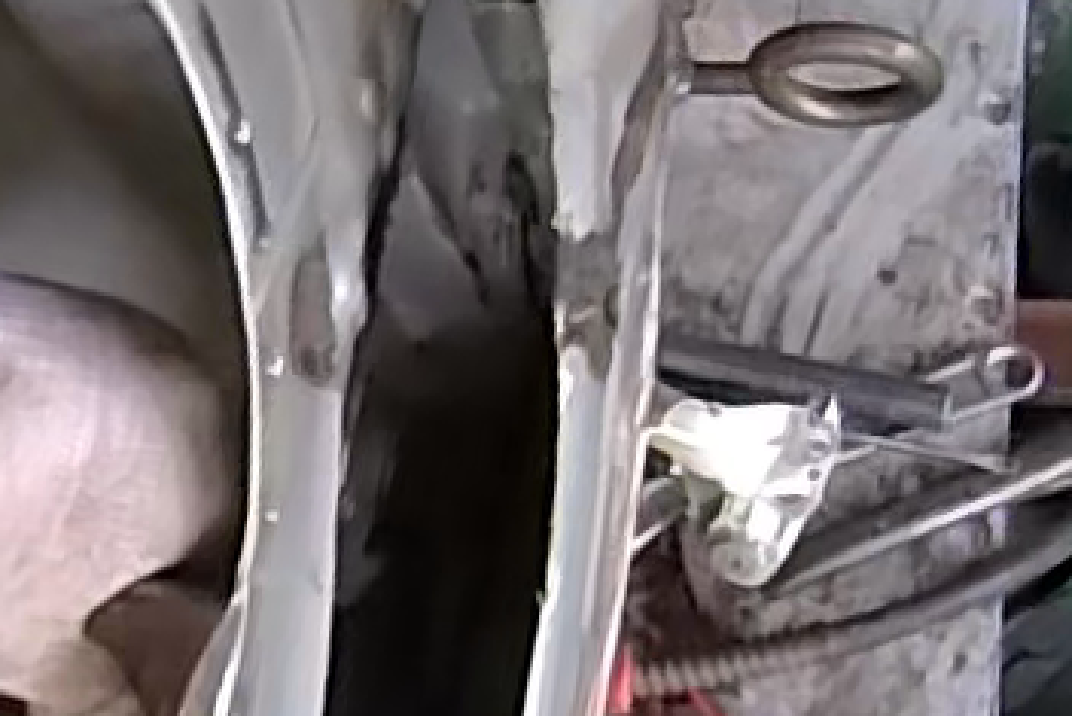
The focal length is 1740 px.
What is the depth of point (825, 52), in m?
0.626
